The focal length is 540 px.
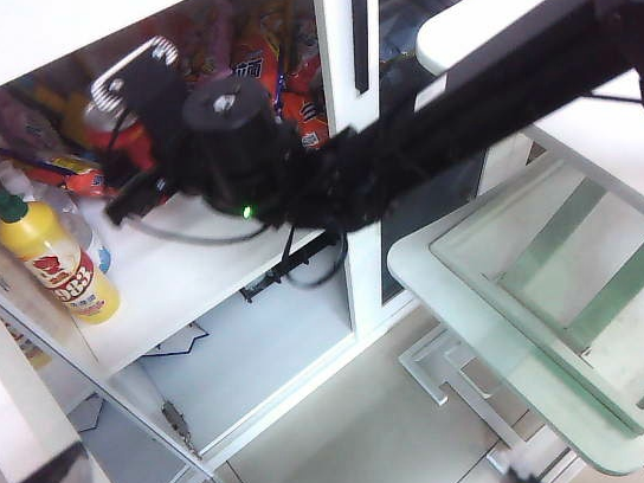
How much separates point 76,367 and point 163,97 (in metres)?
0.278

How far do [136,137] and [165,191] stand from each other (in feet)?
0.177

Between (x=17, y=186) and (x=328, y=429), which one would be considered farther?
(x=328, y=429)

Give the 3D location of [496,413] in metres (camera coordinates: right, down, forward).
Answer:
(0.359, 0.354, 1.085)

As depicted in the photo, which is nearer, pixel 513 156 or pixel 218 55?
pixel 218 55

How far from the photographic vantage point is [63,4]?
382 millimetres

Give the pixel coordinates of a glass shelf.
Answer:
(548, 313)

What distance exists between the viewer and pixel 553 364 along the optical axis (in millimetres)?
740

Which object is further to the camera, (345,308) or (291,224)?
(345,308)

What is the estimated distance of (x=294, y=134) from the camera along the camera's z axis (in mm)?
406

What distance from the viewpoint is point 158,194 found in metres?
0.470

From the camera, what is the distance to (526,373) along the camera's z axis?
738mm

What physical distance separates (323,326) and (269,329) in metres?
0.118

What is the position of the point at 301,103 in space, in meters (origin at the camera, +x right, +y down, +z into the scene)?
(-0.033, -0.220, 0.865)

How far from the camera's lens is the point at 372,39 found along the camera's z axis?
583 millimetres

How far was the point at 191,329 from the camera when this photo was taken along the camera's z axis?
117.3 cm

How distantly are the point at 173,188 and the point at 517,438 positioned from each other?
0.896 metres

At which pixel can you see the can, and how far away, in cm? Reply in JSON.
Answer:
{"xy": [123, 141], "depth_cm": 49.2}

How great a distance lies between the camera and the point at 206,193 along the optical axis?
0.445 meters
